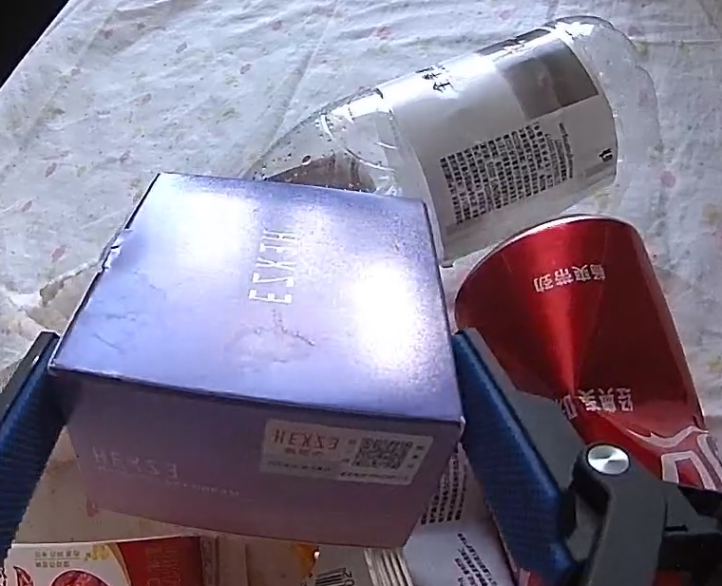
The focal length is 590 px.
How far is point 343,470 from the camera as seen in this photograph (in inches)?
4.18

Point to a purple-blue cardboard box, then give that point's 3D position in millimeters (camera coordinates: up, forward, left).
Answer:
(265, 330), at (-7, 109, 18)

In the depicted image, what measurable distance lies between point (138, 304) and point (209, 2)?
1.166ft

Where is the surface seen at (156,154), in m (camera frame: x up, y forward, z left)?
(0.078, 0.310, 0.115)

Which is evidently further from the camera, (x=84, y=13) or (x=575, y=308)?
(x=84, y=13)

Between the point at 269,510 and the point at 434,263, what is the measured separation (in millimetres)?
65

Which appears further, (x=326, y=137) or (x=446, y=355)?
(x=326, y=137)

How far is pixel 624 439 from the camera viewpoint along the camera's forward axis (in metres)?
0.126

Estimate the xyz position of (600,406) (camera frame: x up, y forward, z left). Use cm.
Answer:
(-2.8, 13.0, -5.8)

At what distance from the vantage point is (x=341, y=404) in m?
0.098

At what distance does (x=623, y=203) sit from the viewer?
0.227 meters

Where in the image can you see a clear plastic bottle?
(484,130)

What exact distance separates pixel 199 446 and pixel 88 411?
0.071ft

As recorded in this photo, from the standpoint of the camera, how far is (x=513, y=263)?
0.157 metres

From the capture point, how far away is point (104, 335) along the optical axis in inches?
3.98

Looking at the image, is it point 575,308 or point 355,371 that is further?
point 575,308

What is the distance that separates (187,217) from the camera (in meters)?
0.132

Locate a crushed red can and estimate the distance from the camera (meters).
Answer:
(588, 339), 0.140 meters

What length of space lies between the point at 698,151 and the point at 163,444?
9.61 inches

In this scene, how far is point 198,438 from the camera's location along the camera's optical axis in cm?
10.1
